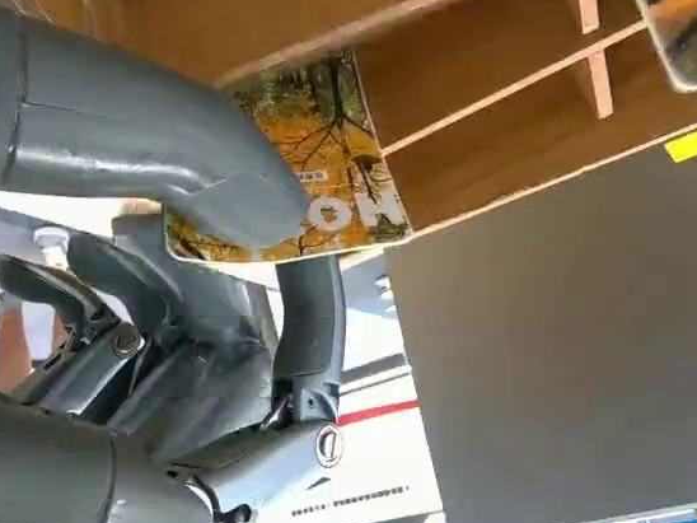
| point (468, 195) to point (514, 65) depth separation | 1in. |
| distance from point (681, 106) to point (514, 65) | 2in. |
| estimated depth of point (578, 112) | 6in. |
| lens-to-point (486, 181) distance | 7in. |
